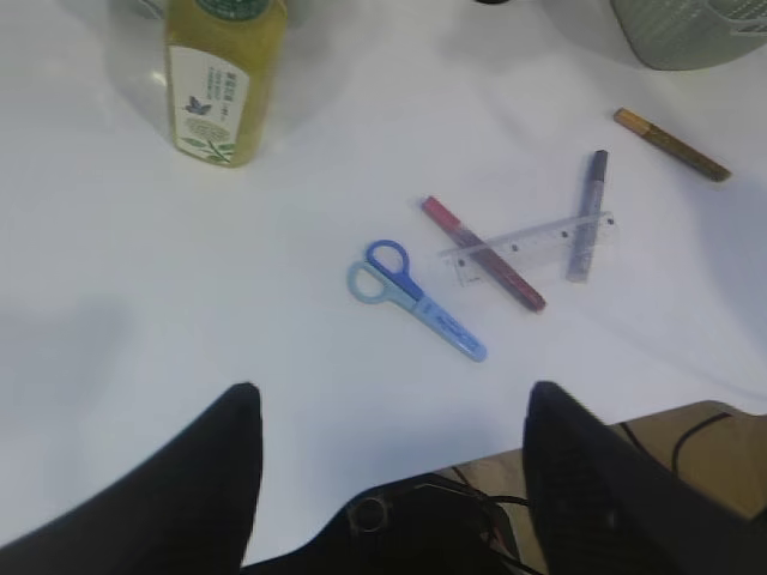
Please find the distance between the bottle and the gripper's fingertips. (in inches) 10.1 inches.
